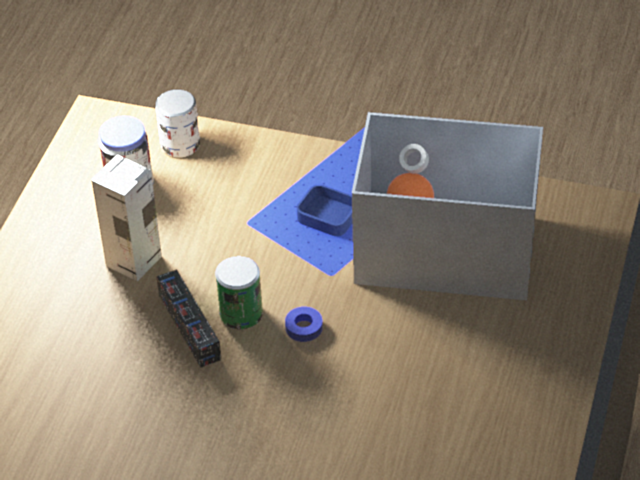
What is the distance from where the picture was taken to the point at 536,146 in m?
2.99

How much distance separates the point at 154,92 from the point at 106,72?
0.505 feet

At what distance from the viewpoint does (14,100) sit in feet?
14.53

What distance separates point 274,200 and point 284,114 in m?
1.22

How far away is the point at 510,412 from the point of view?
2.81 metres

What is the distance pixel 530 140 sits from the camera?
2980 mm

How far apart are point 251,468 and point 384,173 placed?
629mm

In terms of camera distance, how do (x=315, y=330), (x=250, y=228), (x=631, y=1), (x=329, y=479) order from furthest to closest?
(x=631, y=1), (x=250, y=228), (x=315, y=330), (x=329, y=479)

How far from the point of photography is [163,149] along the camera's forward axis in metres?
3.26

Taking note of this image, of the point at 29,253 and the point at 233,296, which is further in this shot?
the point at 29,253

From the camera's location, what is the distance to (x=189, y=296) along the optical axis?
2943 mm

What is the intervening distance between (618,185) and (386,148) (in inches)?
49.40

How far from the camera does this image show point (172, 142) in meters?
3.23

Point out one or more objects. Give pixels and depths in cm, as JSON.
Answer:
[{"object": "can", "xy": [178, 123], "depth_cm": 319.0}, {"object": "tray", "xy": [325, 210], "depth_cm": 314.3}]

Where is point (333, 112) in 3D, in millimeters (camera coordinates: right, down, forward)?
(34, -320, 4361)

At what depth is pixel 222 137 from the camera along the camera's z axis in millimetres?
3292

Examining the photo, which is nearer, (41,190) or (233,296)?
(233,296)

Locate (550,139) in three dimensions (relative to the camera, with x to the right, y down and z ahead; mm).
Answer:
(566, -247, 4269)
